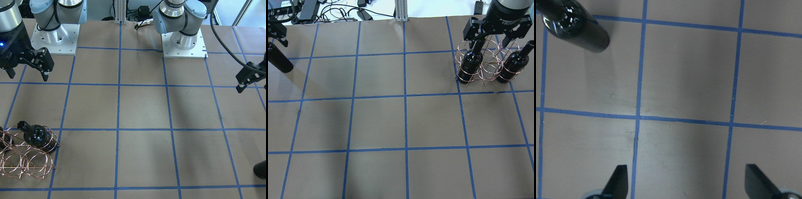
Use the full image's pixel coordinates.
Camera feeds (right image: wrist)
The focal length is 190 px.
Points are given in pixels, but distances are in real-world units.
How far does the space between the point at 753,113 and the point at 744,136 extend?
6.5cm

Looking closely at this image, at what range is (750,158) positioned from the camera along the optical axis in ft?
1.66

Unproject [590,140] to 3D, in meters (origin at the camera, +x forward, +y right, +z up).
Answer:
(0.491, -0.205, -0.107)

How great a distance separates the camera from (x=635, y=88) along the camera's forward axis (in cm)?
48.5

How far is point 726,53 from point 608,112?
1.091 feet

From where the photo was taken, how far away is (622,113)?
48.8 centimetres

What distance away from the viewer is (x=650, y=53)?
48.0 cm

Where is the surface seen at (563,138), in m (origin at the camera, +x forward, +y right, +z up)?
(0.489, -0.274, -0.101)

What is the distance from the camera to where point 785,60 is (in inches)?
19.28

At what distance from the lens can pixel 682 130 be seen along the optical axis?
49.5 cm

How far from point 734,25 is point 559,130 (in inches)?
20.22

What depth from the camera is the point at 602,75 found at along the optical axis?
0.48 m

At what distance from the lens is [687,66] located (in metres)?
0.48

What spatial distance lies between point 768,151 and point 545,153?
1.897 feet
